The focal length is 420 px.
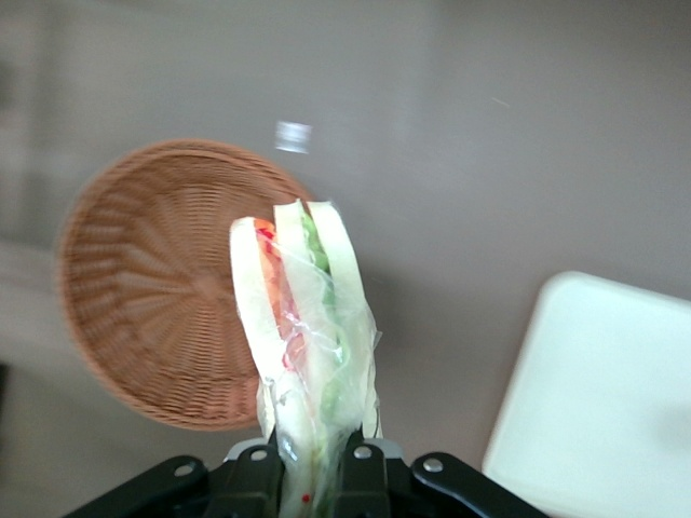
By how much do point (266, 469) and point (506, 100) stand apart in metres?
0.43

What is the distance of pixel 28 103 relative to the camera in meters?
0.46

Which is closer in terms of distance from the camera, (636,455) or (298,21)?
(298,21)

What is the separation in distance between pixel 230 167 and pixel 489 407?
0.38 meters

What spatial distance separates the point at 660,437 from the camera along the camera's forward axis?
0.46 meters

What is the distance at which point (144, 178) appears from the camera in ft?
1.38

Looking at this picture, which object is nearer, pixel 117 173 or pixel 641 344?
pixel 117 173

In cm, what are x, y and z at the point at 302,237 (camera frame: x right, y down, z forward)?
(-1.9, -1.1, 17.5)

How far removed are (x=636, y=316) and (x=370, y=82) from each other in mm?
375

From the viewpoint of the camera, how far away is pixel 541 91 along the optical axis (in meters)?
0.42

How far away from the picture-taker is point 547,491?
474 millimetres

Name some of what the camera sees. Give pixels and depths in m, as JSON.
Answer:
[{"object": "plastic-wrapped wedge sandwich", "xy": [305, 336], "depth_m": 0.145}, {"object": "tray", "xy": [605, 410], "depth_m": 0.458}]

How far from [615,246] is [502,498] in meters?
0.43

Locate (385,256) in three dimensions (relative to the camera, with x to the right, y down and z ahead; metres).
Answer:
(0.040, -0.010, 0.455)

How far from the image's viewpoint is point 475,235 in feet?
1.47

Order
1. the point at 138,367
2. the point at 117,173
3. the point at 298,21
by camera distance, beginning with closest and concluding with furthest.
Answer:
1. the point at 117,173
2. the point at 298,21
3. the point at 138,367

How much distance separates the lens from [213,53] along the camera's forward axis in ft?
1.44

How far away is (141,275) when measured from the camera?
0.47 meters
